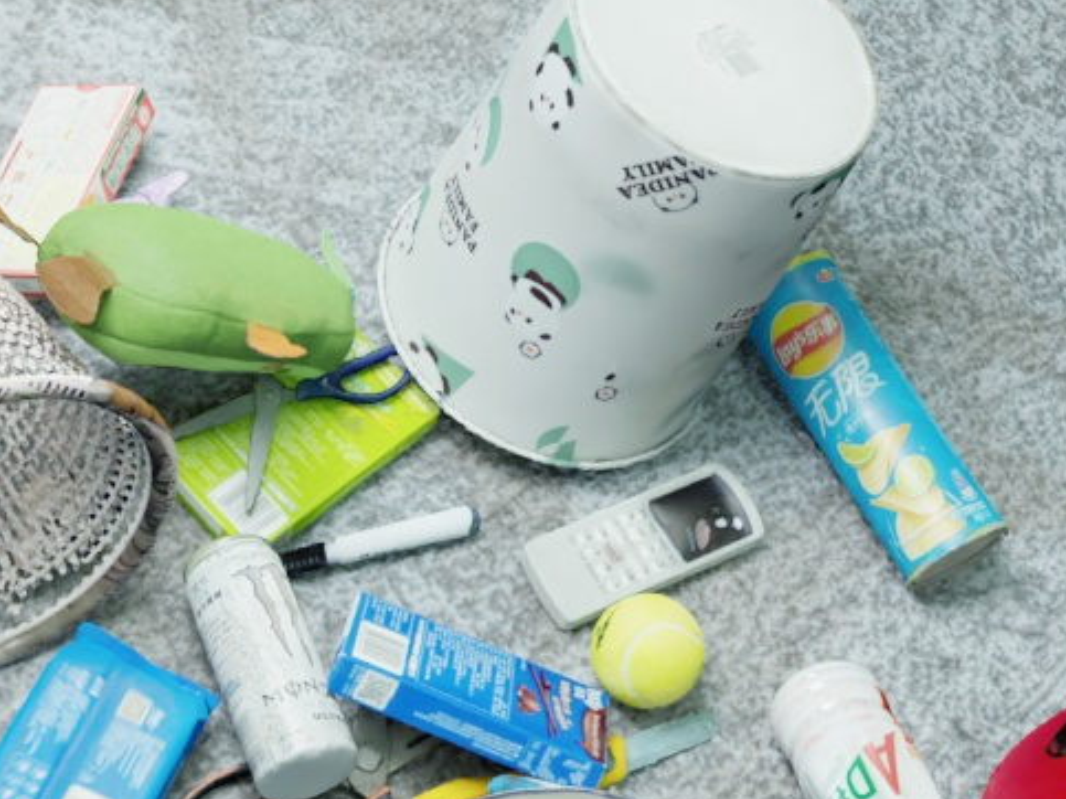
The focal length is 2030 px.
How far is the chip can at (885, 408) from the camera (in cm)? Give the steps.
Edges: (779, 280), (964, 563)
Physical size across the view: about 20.9 cm
Size in pixels = sqrt((964 - 779)^2 + (563 - 280)^2) = 338 px
Depth = focal length * physical size / size in pixels = 2030 * 20.9 / 338 = 125.5 cm
